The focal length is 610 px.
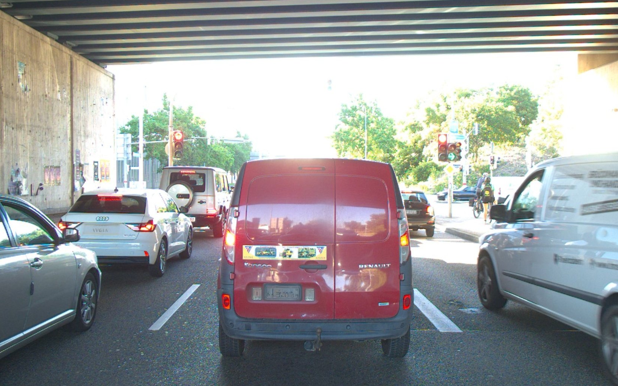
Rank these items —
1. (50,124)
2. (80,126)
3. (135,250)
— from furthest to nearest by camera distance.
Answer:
(80,126), (50,124), (135,250)

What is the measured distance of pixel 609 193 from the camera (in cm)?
522

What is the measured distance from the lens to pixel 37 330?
5154mm

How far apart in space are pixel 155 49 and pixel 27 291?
13874mm

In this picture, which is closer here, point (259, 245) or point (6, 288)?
point (6, 288)

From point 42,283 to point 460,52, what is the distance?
15636 millimetres

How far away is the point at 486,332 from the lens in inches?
262

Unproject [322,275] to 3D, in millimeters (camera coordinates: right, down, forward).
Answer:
(115, 657, 5047)

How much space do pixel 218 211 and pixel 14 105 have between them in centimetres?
599

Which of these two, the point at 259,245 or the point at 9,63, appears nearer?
the point at 259,245

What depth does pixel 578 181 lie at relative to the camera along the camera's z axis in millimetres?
5857

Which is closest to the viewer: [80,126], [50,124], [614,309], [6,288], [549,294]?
[6,288]

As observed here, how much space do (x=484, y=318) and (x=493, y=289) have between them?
28.8 inches

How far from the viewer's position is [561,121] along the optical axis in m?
18.6

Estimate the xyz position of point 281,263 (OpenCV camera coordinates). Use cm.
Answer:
(-23, 56, 507)

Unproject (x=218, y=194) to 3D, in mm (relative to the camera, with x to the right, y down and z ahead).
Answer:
(-2577, 49, 17329)

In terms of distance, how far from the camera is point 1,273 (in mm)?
4511

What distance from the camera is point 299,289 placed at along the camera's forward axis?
5084 mm

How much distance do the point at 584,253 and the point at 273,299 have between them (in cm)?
285

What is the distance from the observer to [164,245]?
1009 centimetres

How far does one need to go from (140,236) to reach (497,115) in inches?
2552

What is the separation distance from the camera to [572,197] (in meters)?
5.92

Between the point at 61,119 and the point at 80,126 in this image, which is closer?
the point at 61,119
